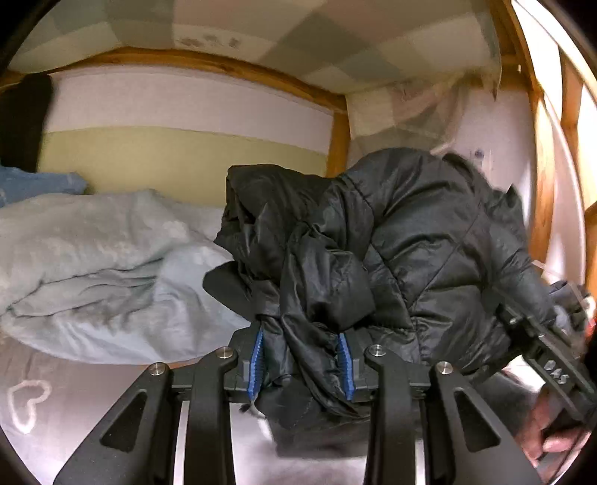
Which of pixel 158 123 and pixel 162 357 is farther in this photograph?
pixel 158 123

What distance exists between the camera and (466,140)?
600mm

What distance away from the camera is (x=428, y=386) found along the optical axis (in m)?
0.06

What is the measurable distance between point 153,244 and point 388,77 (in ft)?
3.38

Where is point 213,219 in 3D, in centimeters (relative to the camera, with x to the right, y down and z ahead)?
(-26.7, -9.6, 70.2)

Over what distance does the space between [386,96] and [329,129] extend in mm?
414

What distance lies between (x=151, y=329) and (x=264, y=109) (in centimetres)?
100.2

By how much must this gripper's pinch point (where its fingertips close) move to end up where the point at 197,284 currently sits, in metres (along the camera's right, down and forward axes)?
(-0.234, 0.048, 0.371)

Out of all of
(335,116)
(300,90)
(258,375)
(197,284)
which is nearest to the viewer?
(258,375)

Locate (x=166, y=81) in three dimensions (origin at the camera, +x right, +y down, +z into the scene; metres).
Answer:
(-0.555, -0.713, 0.657)

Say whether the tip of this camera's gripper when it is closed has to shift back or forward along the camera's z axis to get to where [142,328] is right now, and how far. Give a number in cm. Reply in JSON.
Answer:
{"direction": "forward", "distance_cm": 22.3}

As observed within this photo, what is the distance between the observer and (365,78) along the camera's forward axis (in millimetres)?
731

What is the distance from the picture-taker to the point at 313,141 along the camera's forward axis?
1.12 m

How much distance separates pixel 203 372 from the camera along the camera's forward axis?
6.1 centimetres

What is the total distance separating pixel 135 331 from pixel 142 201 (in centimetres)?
47.4

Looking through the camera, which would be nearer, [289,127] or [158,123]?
[158,123]

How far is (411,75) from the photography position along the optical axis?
1.980ft

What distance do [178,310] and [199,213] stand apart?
37.7 cm

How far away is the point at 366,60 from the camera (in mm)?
576

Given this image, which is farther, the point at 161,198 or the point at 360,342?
the point at 161,198

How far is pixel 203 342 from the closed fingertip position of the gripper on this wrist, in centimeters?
39.0

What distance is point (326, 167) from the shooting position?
3.959ft

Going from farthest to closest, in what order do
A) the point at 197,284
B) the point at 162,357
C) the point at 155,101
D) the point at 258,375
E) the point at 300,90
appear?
the point at 300,90 → the point at 155,101 → the point at 197,284 → the point at 162,357 → the point at 258,375

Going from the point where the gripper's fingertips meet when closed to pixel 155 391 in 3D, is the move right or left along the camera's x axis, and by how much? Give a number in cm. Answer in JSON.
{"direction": "left", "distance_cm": 4.1}

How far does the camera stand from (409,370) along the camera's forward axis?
0.208 ft

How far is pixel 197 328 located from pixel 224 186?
687 millimetres

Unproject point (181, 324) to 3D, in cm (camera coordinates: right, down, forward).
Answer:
(-23.9, 15.6, 41.4)
